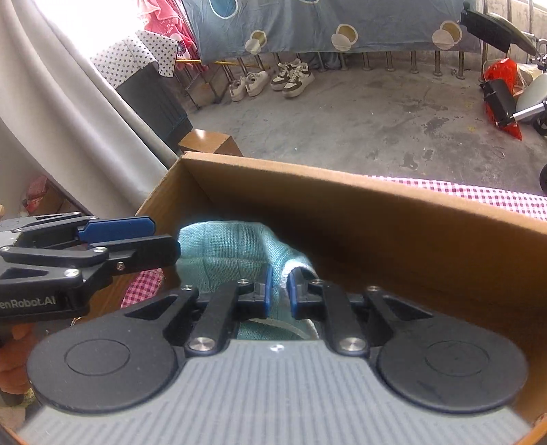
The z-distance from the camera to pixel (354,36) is one thousand eighty-seven millimetres.
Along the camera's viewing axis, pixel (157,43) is one thousand one hundred thirty-seven millimetres out.
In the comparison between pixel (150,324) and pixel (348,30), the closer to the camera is pixel (150,324).
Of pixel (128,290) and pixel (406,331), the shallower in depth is pixel (406,331).
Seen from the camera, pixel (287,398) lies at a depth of forty-six millimetres.
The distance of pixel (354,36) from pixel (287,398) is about one thousand five hundred millimetres.
